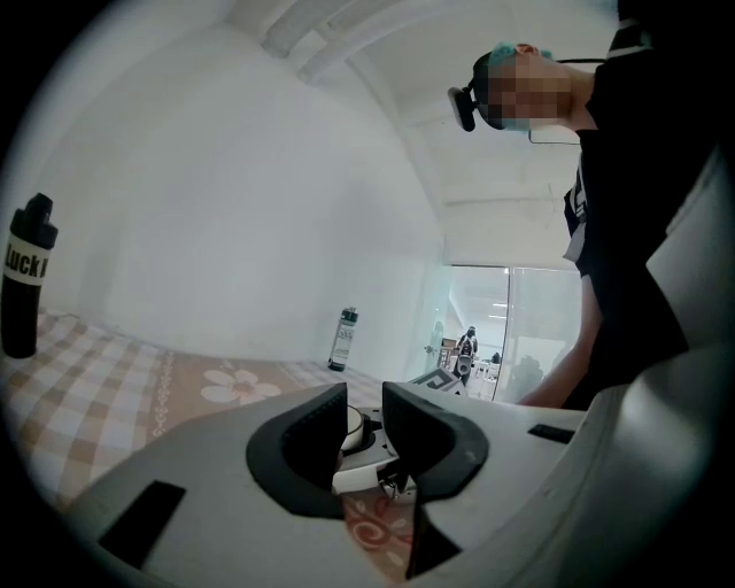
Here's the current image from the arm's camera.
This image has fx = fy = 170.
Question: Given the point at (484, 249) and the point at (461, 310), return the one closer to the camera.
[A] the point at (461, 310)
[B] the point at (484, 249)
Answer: [B] the point at (484, 249)

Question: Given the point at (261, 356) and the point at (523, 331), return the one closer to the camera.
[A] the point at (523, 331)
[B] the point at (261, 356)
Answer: [B] the point at (261, 356)

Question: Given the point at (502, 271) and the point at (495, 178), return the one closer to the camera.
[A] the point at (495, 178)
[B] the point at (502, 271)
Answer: [A] the point at (495, 178)

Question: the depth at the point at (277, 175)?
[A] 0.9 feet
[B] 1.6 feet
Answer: [B] 1.6 feet

